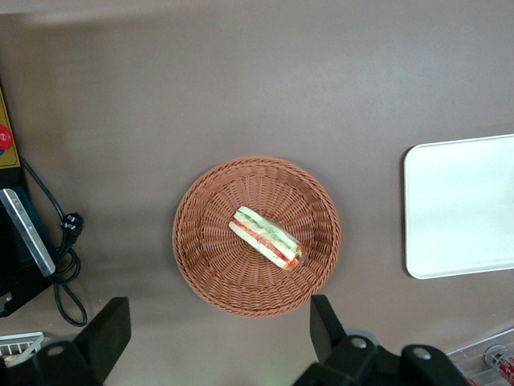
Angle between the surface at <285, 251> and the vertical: 53°
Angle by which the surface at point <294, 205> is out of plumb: 88°
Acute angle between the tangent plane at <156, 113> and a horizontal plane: 0°
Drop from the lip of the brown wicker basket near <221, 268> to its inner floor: 4.2 centimetres
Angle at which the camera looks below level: 80°
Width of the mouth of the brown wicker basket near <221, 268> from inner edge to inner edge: 27.4 centimetres
